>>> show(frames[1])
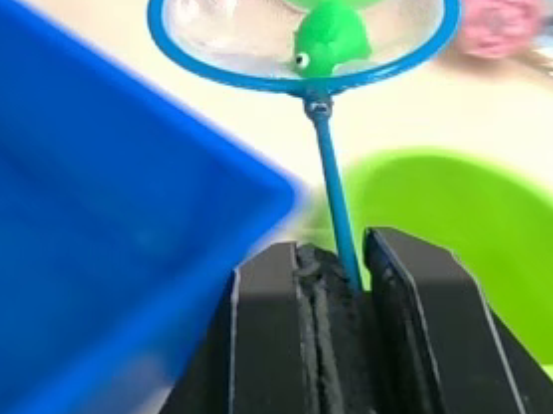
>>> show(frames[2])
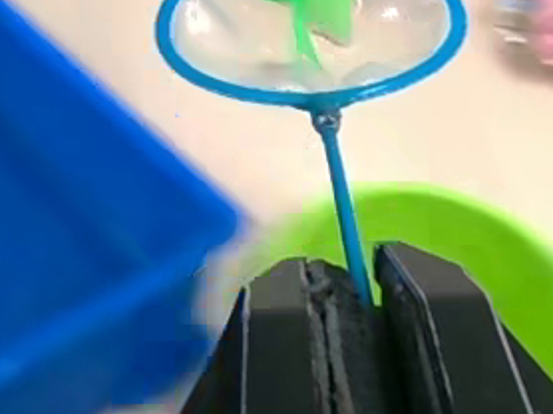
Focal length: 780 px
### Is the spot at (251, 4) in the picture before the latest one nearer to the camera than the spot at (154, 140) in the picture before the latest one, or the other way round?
The spot at (251, 4) in the picture before the latest one.

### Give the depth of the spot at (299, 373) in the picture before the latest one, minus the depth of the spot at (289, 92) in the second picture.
-109 millimetres.

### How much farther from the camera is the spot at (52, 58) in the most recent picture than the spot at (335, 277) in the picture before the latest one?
231 millimetres.

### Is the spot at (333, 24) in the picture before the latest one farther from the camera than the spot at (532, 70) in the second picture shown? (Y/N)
N.

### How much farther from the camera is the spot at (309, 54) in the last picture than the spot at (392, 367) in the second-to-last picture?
103 millimetres.

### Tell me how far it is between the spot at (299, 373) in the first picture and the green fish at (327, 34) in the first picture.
120 millimetres.

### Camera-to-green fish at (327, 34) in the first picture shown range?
173 millimetres.

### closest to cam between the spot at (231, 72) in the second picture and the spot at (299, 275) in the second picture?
The spot at (299, 275) in the second picture.

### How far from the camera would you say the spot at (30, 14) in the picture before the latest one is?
307 millimetres.

